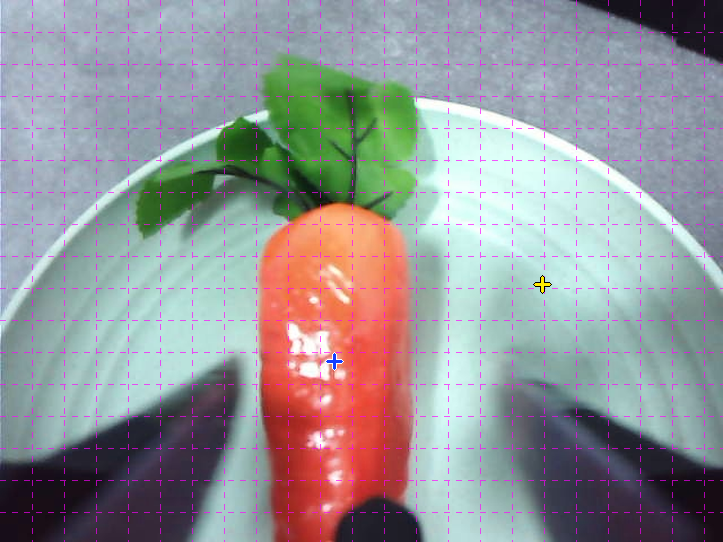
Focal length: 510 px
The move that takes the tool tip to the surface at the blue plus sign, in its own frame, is 0.008 m to the left, 0.014 m up and 0.019 m back.
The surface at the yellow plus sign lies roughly 0.057 m from the fingertips.
